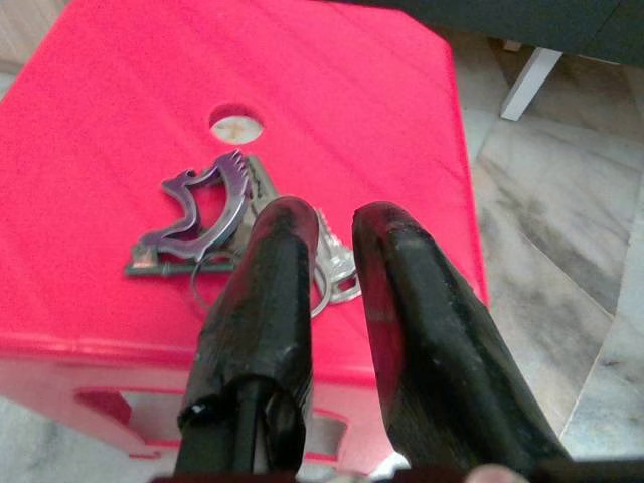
(1) What's the depth to the spot at pixel x=332, y=236 in metres? No need to be exact. Leave out the unit.
Solution: 0.19
(2) Going by depth from the camera, is the red stool near x=122, y=91 the nearer one relative to the keys near x=236, y=226?
Solution: no
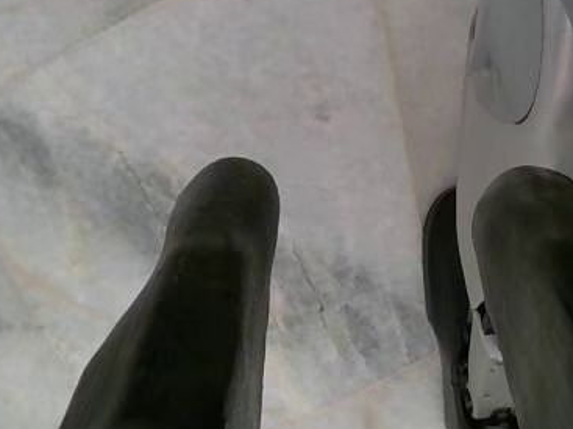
(3) What's the depth to the spot at pixel x=400, y=415 in metres? No need to be exact. Leave out the unit.
Solution: 0.51
